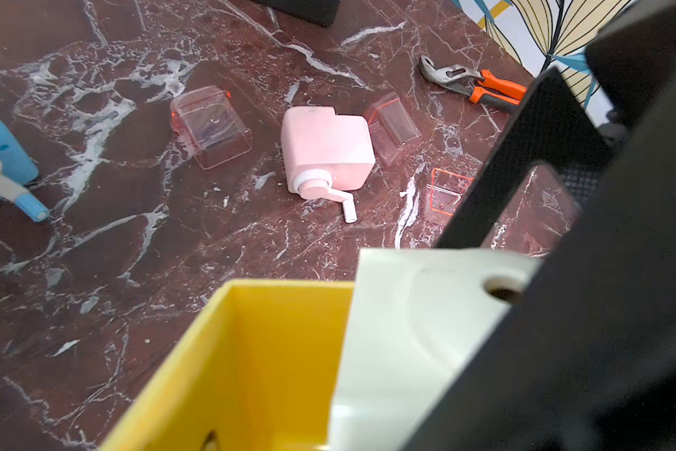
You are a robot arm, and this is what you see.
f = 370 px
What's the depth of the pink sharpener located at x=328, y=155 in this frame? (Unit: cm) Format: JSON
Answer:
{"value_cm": 33.7}
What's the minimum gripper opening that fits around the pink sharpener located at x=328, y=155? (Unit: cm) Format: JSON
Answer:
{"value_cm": 8.3}
